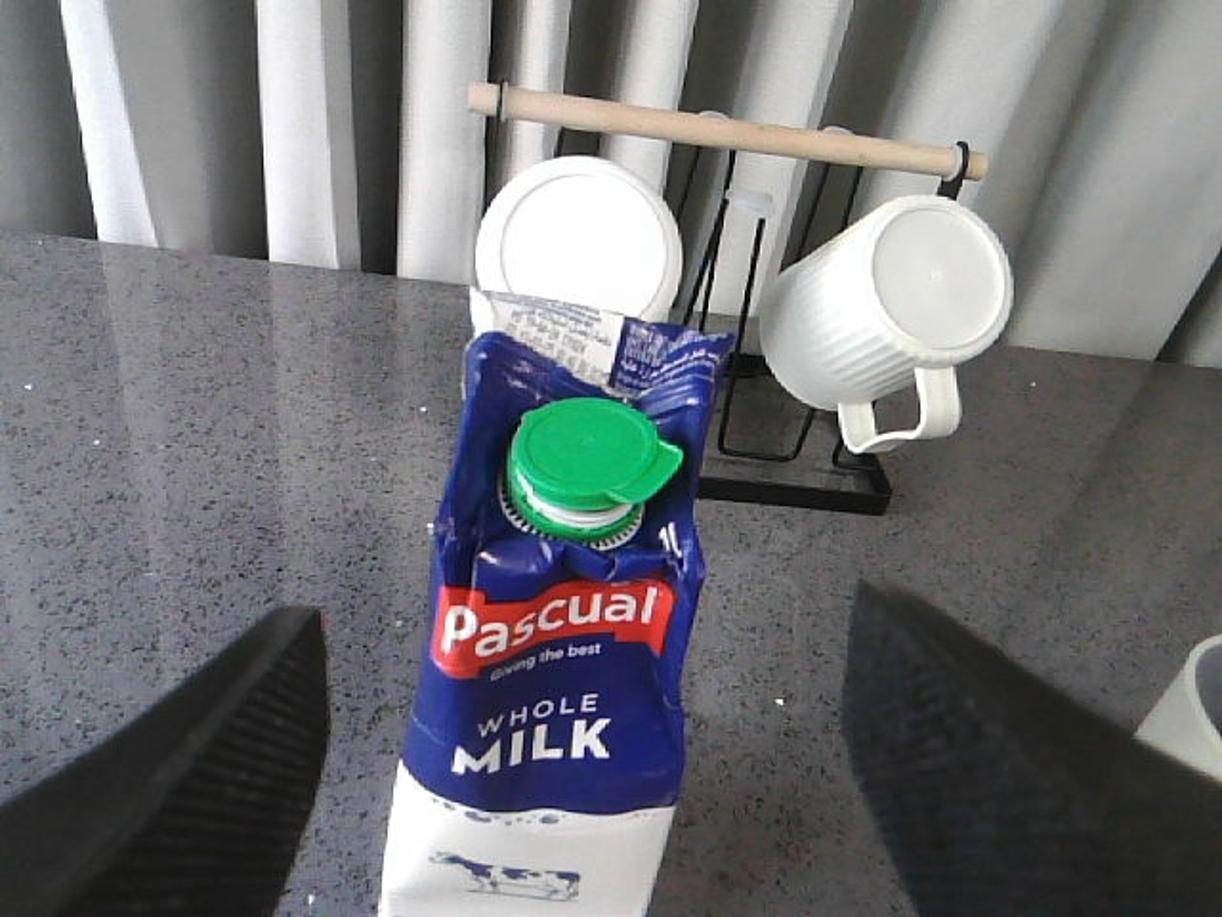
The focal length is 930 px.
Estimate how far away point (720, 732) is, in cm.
36.9
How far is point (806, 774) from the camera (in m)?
0.360
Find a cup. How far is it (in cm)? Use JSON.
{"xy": [875, 316], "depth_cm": 38.6}
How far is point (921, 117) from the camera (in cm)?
56.4
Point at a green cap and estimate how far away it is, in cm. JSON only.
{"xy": [587, 457], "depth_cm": 18.7}
